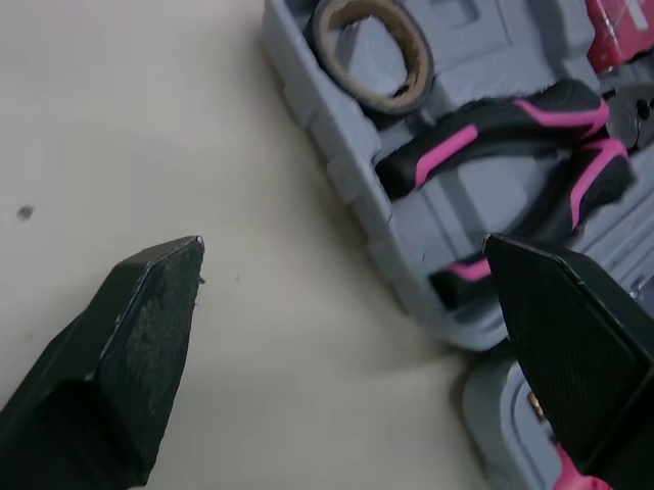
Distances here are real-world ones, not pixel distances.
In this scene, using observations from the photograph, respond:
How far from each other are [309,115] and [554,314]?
0.08 m

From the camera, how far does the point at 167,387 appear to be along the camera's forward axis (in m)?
0.07

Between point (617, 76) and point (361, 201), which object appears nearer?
point (361, 201)

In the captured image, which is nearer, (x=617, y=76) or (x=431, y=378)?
(x=431, y=378)

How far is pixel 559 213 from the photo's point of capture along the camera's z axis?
0.13 meters

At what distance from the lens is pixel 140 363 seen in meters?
0.06

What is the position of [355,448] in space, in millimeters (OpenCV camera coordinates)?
(7, 55, 106)

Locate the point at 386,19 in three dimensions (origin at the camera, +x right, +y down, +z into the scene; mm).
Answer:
(19, -72, 126)

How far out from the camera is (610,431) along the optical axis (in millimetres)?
60

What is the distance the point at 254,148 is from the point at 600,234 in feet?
0.39

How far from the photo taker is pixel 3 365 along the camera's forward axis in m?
0.09

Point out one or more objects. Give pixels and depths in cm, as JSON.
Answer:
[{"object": "pliers", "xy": [510, 123], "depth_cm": 13.2}]

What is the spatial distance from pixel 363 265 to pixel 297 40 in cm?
6.7

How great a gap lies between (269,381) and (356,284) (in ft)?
0.12

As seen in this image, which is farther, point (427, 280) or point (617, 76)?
point (617, 76)

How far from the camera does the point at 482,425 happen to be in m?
0.11

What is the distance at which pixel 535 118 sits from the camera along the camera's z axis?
13.6 centimetres

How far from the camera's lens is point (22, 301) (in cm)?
9.1
